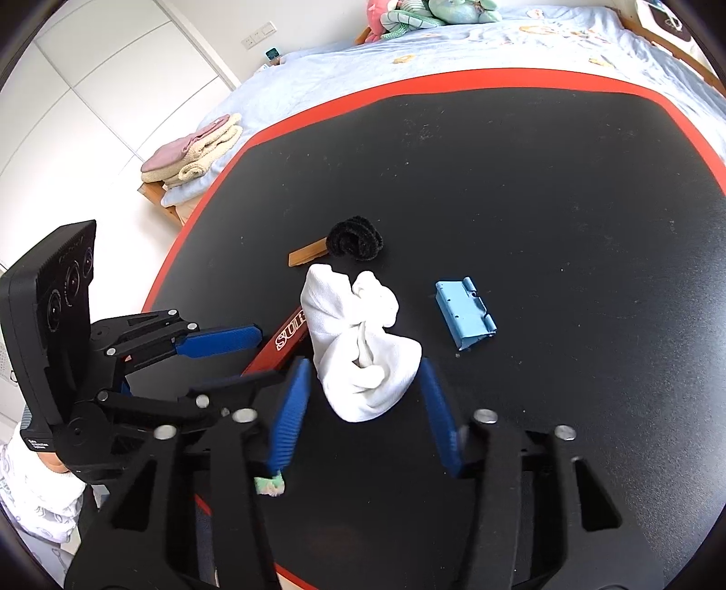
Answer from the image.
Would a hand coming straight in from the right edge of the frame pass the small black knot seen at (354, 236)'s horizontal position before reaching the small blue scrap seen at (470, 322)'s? No
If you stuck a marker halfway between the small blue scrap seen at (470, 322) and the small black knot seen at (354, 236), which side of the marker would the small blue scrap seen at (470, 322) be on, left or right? Right
